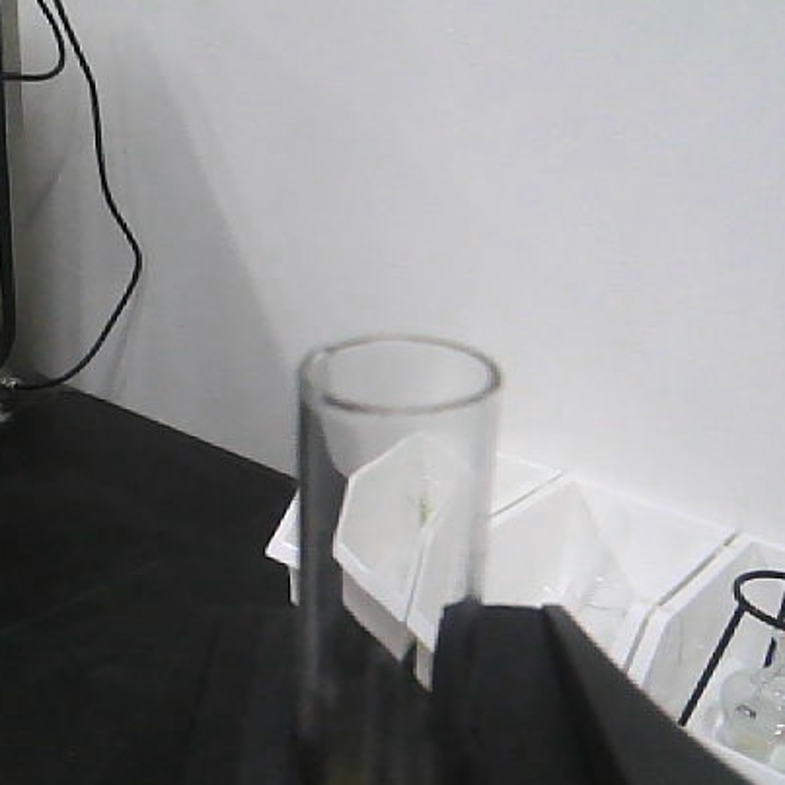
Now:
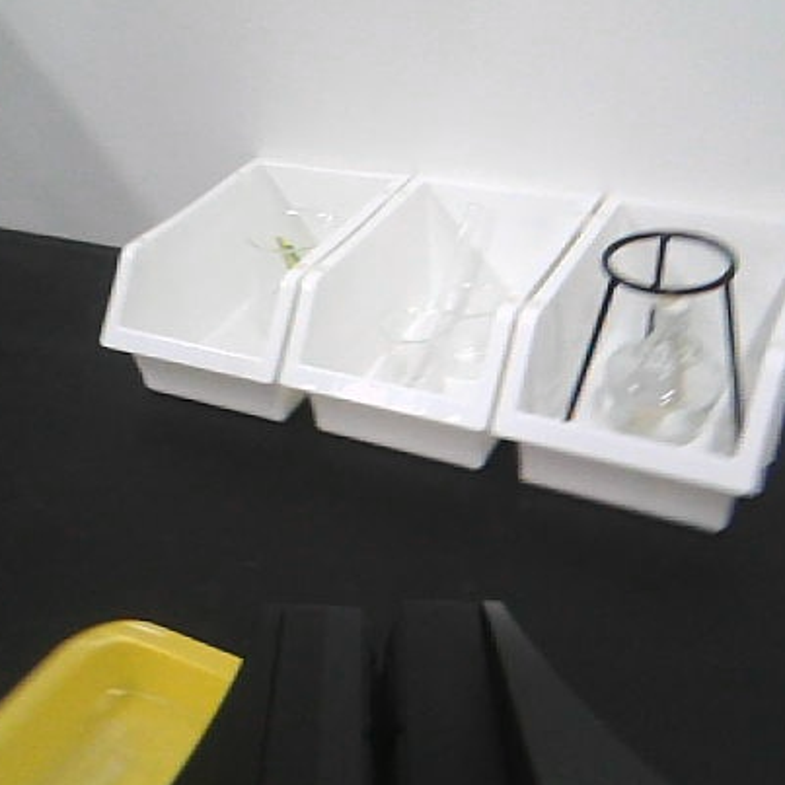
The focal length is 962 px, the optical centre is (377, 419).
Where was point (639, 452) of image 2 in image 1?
[748, 773]
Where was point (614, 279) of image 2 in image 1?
[742, 606]
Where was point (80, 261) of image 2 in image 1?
[255, 480]
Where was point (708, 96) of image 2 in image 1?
out of view
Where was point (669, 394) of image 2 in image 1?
[781, 726]
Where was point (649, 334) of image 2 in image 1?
[768, 664]
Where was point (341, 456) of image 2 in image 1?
hidden
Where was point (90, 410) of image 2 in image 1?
[237, 608]
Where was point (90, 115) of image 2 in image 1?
[297, 362]
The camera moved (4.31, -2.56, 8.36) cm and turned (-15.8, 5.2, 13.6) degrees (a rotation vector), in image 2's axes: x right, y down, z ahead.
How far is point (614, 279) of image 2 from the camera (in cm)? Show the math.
Same point in image 1: (742, 606)
Lens distortion: small
Corrected for the turn = (742, 606) rotated by (15.8, -5.2, -13.6) degrees = (646, 261)
Shift in x = 646 - 614 = 32 px
Pixels from centre = 646 - 377 = 269 px
Depth = (focal length · move right - pixels from centre · move ahead) / shift = (962 · 4.31 - 269 · 8.36) / 32 = (4146.22 - 2248.84) / 32 = 1897.38 / 32 = 59.3 cm
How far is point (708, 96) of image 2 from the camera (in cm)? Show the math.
Same point in image 1: out of view, so can't triangulate
Depth by eye ≈ 65.6 cm
